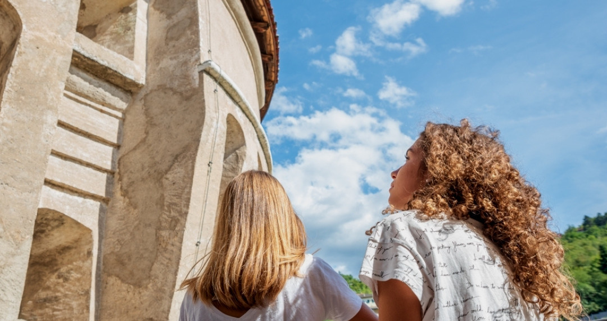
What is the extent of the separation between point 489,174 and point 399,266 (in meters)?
0.50

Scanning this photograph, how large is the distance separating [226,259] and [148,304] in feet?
12.4

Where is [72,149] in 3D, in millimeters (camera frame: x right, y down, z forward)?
(-2573, -122, 5469)

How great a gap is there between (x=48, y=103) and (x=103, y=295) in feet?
7.26

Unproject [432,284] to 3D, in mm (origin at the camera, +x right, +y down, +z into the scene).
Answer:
(387, 371, 1477)

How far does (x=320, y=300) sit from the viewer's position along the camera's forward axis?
1.78 meters

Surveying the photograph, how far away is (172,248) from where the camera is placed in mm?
5254

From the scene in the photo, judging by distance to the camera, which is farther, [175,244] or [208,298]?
[175,244]

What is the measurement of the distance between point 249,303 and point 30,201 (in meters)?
3.20

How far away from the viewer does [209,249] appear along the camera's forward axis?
5840 millimetres

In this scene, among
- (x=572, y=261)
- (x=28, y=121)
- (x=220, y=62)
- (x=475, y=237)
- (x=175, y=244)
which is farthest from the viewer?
(x=572, y=261)

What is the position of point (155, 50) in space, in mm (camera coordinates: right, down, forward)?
(-1989, -1482, 6629)

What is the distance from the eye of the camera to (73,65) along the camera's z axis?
567cm

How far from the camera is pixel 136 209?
5.63m

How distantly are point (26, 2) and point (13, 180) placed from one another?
173cm

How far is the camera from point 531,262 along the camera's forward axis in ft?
5.16

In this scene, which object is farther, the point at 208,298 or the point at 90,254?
the point at 90,254

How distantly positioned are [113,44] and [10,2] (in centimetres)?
225

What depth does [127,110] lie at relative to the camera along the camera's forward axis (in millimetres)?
6266

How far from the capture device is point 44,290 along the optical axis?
5.54 m

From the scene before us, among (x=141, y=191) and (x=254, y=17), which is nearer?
(x=141, y=191)

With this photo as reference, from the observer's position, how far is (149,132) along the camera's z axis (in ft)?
19.7

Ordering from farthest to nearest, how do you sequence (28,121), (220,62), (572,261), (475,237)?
(572,261) → (220,62) → (28,121) → (475,237)
